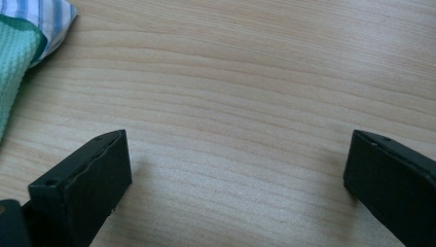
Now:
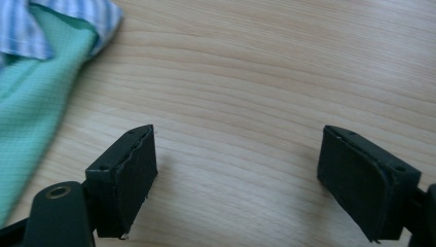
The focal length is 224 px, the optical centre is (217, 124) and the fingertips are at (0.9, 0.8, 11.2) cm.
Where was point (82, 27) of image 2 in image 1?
[25, 29]
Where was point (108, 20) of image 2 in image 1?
[57, 19]
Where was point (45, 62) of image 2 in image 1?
out of view
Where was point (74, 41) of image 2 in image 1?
[15, 45]
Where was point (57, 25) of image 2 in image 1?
out of view
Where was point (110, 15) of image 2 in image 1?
[60, 14]
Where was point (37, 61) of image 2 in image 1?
out of view
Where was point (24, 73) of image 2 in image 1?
out of view
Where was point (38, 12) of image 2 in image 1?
out of view
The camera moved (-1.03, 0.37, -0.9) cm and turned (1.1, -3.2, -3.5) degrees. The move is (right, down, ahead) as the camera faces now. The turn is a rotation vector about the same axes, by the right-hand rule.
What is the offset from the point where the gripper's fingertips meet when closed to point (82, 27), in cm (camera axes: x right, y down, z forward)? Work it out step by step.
Same point in image 1: (25, 29)
Lens distortion: small
With the camera's turn undone = (25, 29) rotated by (-1.1, 3.2, 3.5) degrees = (53, 27)
Disparity in x = 53 - 82 = -29 px
Pixels from centre = 53 - 217 = -164 px
Depth = (focal length × move right - pixels from centre × move ahead) / disparity = (224 × (-1.03) - (-164) × (-0.9)) / (-29) = (-230.72 - 147.6) / (-29) = -378.32 / (-29) = 13.0 cm
Right of the camera = (x - centre x) × depth / focal length = (82 - 217) × 13.0 / 224 = -7.8 cm
Down from the camera = (y - centre y) × depth / focal length = (27 - 124) × 13.0 / 224 = -5.6 cm
From the fingertips = (right, down, depth) - fingertips = (-7.8, -5.6, 13.0) - (0.9, 0.8, 11.2) = (-8.7, -6.4, 1.8) cm
Between the fingers? no
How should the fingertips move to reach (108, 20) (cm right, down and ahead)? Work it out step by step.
Same point in image 1: (57, 19)
Lens distortion: small
With the camera's turn undone = (57, 19) rotated by (-1.1, 3.2, 3.5) degrees = (83, 19)
Disparity in x = 83 - 108 = -25 px
Pixels from centre = 83 - 217 = -134 px
Depth = (focal length × move right - pixels from centre × move ahead) / disparity = (224 × (-1.03) - (-134) × (-0.9)) / (-25) = (-230.72 - 120.6) / (-25) = -351.32 / (-25) = 14.1 cm
Right of the camera = (x - centre x) × depth / focal length = (108 - 217) × 14.1 / 224 = -6.9 cm
Down from the camera = (y - centre y) × depth / focal length = (20 - 124) × 14.1 / 224 = -6.5 cm
From the fingertips = (right, down, depth) - fingertips = (-6.9, -6.5, 14.1) - (0.9, 0.8, 11.2) = (-7.8, -7.3, 2.9) cm
Between the fingers? no
